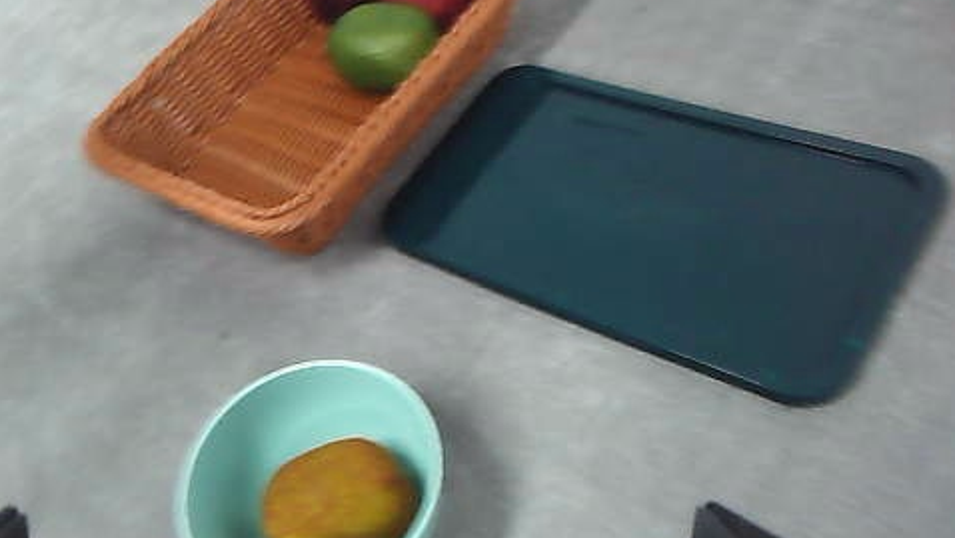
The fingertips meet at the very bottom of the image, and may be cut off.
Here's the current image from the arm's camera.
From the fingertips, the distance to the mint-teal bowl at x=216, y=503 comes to 0.310 m.
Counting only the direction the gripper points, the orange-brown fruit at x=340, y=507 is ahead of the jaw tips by 0.234 m.
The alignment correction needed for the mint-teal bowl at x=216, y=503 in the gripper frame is 0.067 m to the left and 0.161 m down.
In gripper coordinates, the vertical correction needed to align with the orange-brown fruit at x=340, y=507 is 0.148 m down.
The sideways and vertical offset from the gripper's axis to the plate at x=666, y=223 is 0.165 m to the right and 0.057 m down.
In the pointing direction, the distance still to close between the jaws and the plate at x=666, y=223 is 0.368 m.
